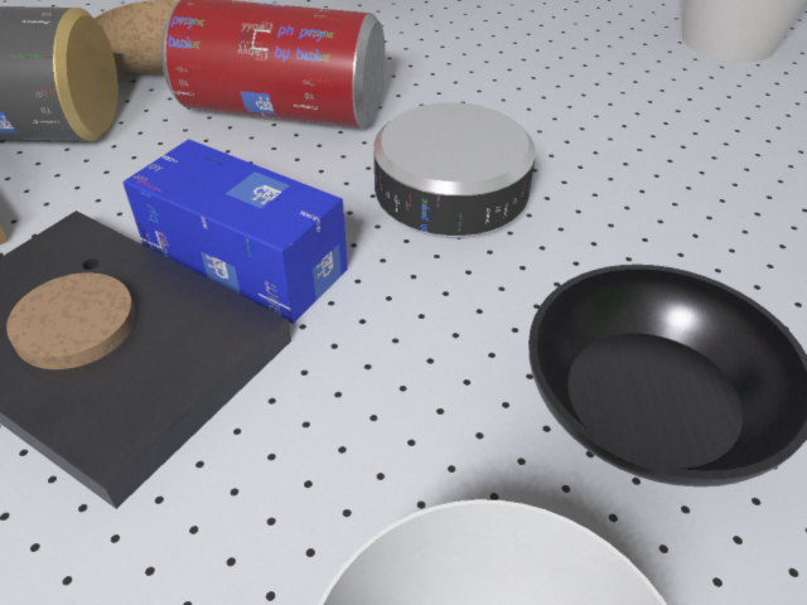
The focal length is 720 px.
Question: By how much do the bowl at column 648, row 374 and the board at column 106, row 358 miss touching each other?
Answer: Around 10.3 cm.

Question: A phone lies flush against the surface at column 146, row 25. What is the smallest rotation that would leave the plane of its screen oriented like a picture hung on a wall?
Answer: Around 45 degrees.

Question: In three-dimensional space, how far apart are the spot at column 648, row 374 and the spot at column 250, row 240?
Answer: Around 17.6 cm.

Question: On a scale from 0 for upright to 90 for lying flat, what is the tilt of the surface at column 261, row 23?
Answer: Around 66 degrees.

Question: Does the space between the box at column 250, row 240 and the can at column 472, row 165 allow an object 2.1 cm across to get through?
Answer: Yes.

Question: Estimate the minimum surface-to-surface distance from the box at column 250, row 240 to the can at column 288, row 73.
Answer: Around 7.5 cm.

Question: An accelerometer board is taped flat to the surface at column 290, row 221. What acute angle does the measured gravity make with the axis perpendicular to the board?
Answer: Around 0 degrees.

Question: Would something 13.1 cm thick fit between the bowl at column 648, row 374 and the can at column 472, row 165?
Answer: No.

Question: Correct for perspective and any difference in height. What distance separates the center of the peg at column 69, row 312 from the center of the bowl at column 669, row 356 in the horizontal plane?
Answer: Around 24.4 cm.

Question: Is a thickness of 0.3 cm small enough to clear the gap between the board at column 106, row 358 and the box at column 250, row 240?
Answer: Yes.

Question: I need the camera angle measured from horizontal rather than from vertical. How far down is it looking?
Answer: Around 45 degrees.

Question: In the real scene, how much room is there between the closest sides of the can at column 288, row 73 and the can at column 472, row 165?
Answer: Around 2.7 cm.

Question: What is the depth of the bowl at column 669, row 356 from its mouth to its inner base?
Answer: Around 2.4 cm.

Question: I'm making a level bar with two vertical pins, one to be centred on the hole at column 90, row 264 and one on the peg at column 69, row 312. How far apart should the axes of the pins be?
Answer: Around 3.9 cm.

